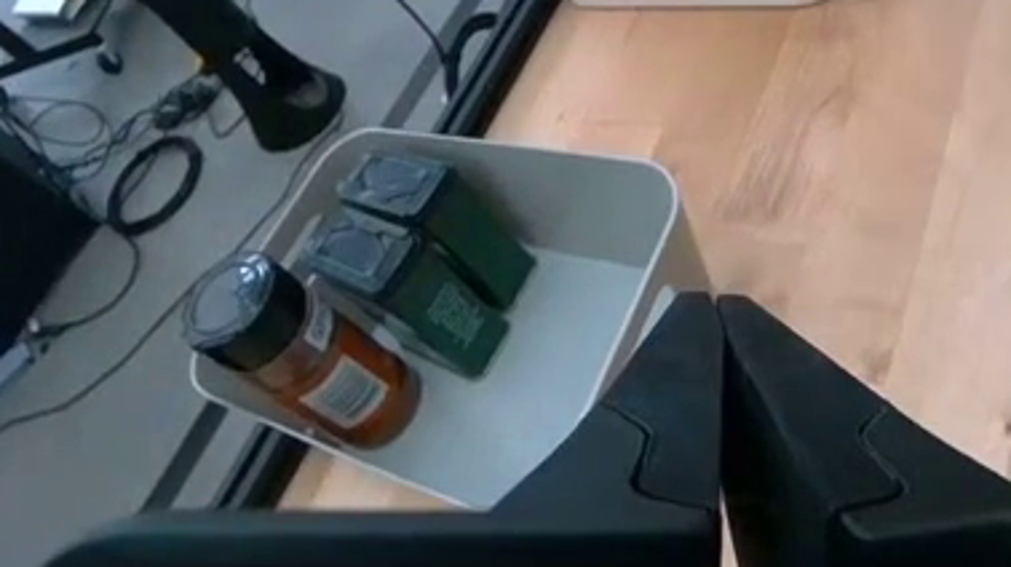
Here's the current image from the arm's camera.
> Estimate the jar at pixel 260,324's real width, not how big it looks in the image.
41 mm
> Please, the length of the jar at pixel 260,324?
109 mm
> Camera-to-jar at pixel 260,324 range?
326 mm
